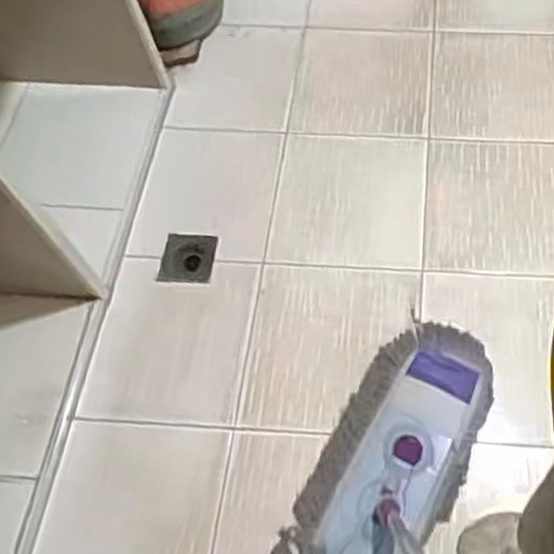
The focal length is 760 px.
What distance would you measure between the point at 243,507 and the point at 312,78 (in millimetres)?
846

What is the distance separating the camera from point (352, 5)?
65.47 inches

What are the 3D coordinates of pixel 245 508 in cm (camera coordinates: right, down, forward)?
(-4.0, 34.7, 128.9)

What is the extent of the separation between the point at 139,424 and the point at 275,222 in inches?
16.76

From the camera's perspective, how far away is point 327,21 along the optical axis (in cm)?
166.3

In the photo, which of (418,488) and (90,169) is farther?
(90,169)

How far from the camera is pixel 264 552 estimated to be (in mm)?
1258

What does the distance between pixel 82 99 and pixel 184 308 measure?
1.643 ft

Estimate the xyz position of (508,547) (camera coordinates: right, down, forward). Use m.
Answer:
(0.338, 0.385, 1.154)

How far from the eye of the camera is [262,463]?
4.309ft

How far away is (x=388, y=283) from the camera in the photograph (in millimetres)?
1383

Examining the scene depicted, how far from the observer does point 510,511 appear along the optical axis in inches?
47.55

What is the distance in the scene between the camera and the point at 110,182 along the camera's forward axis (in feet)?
5.017

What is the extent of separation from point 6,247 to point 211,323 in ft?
1.179

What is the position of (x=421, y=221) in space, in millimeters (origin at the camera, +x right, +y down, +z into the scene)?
(280, -108, 1463)

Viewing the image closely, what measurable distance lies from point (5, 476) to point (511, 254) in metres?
0.899

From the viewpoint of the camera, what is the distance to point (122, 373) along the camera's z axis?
1407mm

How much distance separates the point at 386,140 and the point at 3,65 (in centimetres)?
81.6

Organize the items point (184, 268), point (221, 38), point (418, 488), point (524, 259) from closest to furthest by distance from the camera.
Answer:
point (418, 488), point (524, 259), point (184, 268), point (221, 38)

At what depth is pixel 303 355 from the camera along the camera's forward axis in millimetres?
1373

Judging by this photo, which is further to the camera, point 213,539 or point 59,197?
point 59,197

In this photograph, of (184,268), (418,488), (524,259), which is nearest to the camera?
(418,488)

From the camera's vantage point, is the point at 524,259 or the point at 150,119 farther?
the point at 150,119
